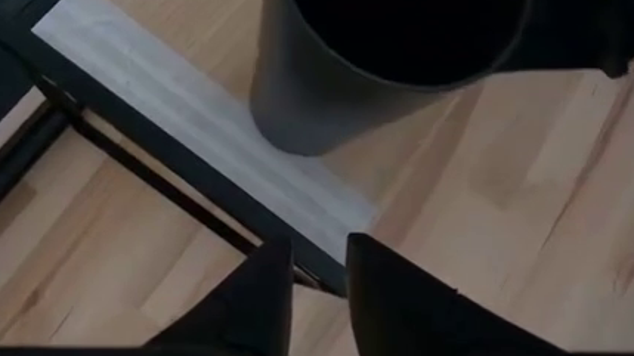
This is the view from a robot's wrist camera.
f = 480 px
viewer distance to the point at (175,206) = 37.4 cm
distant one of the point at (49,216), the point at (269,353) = the point at (49,216)
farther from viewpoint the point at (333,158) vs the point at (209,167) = the point at (333,158)
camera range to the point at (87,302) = 34.7 cm
